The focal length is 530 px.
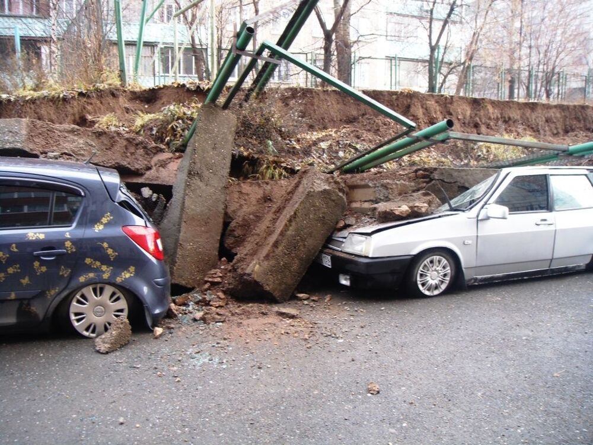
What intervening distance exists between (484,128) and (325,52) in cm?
493

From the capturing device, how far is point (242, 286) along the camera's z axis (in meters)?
6.08

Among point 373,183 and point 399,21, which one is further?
point 399,21

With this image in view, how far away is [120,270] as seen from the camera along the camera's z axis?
485 centimetres

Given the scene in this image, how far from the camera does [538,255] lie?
7.04 metres

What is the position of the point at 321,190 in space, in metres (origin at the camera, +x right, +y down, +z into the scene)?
(0.30, -0.39, 6.43)

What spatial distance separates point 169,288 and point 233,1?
1586 centimetres

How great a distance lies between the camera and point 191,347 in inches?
191

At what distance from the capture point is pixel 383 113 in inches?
269

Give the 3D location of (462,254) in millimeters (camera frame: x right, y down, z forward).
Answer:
(2049, 392, 6602)

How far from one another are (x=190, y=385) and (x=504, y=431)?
2275 mm

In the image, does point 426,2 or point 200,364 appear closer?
point 200,364

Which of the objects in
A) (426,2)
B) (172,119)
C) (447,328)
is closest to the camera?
(447,328)

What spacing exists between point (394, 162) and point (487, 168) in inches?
90.5

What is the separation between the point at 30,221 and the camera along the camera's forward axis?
4668 millimetres

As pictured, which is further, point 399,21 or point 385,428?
point 399,21

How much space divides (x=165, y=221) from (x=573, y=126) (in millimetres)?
13987

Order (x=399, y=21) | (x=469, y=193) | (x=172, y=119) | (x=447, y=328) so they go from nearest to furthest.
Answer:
(x=447, y=328), (x=469, y=193), (x=172, y=119), (x=399, y=21)

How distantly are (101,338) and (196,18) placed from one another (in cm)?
1264

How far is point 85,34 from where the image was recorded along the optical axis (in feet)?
37.0

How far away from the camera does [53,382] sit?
410 cm

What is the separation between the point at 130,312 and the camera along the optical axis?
16.6 ft

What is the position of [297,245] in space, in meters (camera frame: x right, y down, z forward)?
(0.01, 0.27, 6.27)
